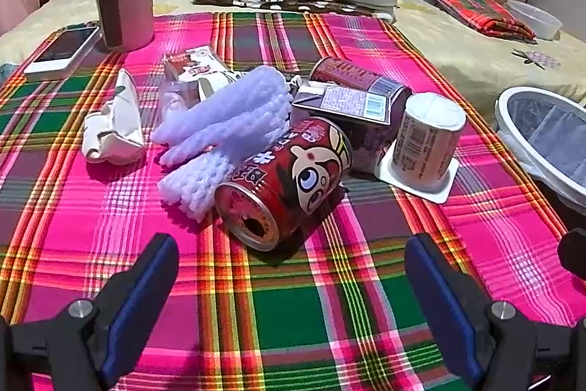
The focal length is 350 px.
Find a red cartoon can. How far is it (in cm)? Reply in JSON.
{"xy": [277, 187], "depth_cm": 18.6}
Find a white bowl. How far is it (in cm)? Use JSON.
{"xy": [546, 27], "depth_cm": 94.8}
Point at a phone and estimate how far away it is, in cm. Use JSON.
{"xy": [62, 55], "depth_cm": 37.5}
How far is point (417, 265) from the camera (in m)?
0.099
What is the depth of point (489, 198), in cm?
25.3
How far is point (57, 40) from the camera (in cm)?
41.6
